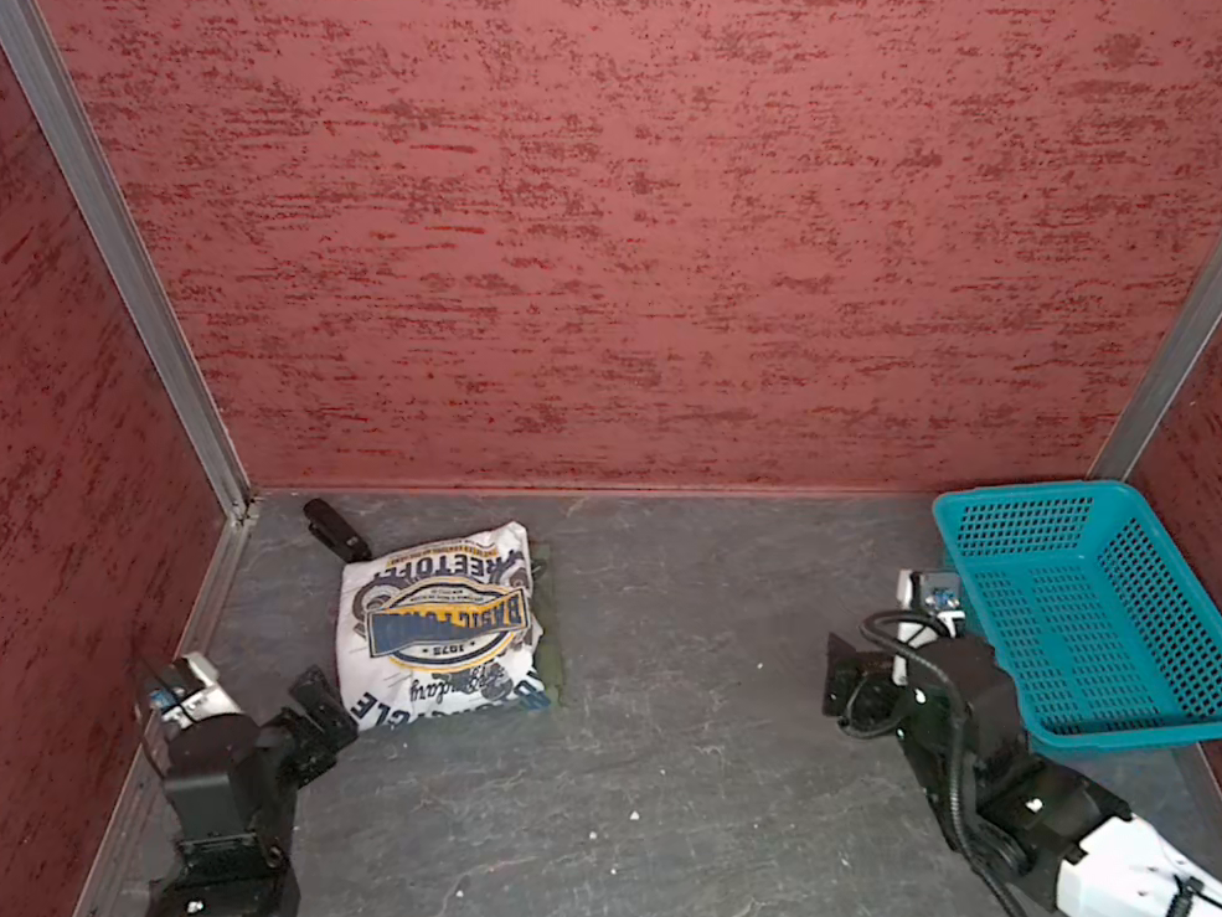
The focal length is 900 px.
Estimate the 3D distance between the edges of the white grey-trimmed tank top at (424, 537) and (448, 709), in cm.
22.3
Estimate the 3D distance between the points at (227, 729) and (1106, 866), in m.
0.57
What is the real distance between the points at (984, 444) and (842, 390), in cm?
22.4
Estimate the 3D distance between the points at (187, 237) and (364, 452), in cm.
33.4
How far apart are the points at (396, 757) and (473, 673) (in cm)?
12.7
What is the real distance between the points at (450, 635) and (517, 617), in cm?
7.7
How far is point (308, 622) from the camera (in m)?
1.10
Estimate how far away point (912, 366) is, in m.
1.11
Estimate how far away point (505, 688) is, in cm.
97.0
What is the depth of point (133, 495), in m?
1.02
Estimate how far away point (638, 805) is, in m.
0.95
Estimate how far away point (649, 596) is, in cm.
113.8
